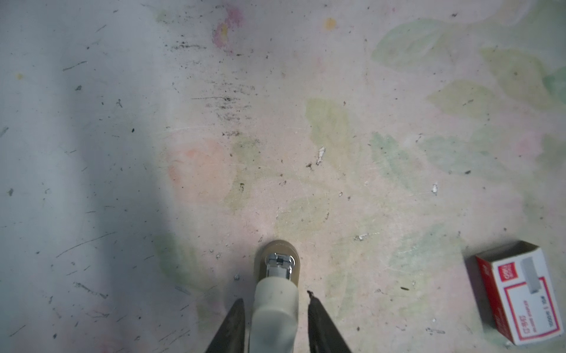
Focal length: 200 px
- How far does the arm still need to advance before the fingertips are even with the white-and-red cardboard box located at [510, 266]?
- Around 27mm.
- For alignment with the white-and-red cardboard box located at [510, 266], is a rightward move of the end effector required?
- Yep.
